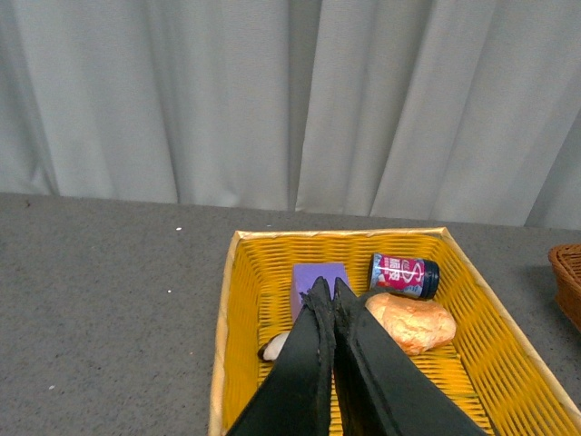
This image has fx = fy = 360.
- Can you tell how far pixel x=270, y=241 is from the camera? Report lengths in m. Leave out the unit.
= 0.466
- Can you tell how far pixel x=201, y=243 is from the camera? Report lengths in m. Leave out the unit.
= 0.536
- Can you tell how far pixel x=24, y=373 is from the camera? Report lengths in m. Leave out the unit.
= 0.361
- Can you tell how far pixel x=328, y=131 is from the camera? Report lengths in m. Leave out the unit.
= 0.510
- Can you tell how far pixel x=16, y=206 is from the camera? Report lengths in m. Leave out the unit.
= 0.588
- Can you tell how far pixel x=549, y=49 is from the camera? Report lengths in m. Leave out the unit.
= 0.459
